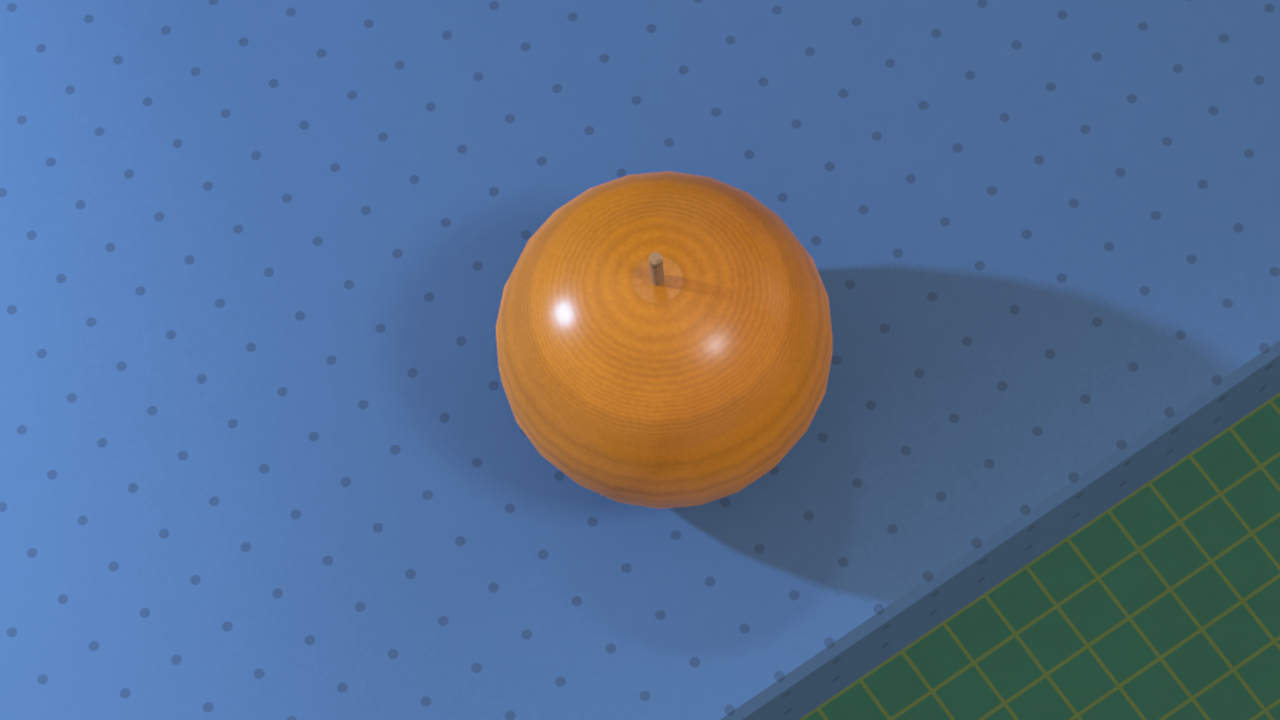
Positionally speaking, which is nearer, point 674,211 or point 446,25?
point 674,211

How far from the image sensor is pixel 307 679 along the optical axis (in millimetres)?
752

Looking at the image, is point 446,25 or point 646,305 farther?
point 446,25

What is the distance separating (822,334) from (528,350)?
56 mm

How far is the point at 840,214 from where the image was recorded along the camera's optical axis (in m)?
0.78

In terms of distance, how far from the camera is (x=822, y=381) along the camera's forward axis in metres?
0.73

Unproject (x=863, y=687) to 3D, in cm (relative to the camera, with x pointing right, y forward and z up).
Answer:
(8.2, 142.0, -12.1)

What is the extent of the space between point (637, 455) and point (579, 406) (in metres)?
0.01

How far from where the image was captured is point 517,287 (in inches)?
28.78

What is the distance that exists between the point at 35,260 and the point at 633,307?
0.471 feet

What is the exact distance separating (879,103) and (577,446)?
0.12m

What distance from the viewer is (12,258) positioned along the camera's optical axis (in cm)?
78.9

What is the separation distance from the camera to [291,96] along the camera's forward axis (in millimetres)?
799

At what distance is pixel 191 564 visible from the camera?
762mm

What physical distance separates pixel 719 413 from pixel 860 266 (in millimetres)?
76

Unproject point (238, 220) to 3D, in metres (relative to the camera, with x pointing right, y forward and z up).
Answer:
(-0.082, 0.789, 0.029)

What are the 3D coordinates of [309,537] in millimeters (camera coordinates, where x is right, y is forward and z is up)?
(-65, 763, -35)

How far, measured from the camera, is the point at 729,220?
0.72 meters

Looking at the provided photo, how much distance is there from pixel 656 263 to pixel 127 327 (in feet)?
0.43

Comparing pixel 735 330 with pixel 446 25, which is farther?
pixel 446 25

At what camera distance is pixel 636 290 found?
715 mm
